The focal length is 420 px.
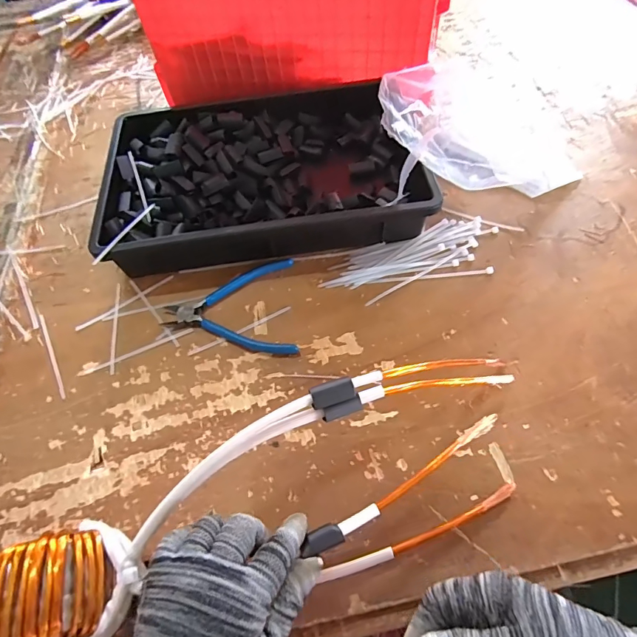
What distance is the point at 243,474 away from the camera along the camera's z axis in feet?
1.192

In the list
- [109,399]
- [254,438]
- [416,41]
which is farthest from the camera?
[416,41]

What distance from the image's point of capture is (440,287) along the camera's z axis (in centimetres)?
45.1

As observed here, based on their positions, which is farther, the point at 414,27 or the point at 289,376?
the point at 414,27

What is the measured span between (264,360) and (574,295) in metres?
0.327

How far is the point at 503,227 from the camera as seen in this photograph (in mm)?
486

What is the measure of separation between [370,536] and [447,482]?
77mm

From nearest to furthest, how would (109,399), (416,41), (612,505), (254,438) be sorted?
(254,438)
(612,505)
(109,399)
(416,41)

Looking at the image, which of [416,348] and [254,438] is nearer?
[254,438]

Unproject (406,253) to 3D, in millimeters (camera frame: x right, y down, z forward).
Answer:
(99, -74, 474)

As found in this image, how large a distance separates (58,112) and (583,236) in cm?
77.5

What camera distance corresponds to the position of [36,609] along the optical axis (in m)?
0.242

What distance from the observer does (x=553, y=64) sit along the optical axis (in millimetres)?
653

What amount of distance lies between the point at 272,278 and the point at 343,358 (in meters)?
0.128

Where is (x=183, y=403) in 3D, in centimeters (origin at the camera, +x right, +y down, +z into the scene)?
(-12.9, 8.1, 40.1)

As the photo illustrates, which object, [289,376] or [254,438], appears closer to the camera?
[254,438]

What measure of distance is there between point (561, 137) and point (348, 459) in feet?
1.689

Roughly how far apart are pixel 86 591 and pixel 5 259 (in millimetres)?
416

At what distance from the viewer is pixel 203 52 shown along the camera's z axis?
0.560m

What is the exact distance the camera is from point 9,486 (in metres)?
0.369

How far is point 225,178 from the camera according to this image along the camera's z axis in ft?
1.654

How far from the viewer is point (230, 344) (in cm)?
43.1

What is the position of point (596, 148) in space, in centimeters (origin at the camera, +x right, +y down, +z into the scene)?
(36.6, -22.3, 55.2)
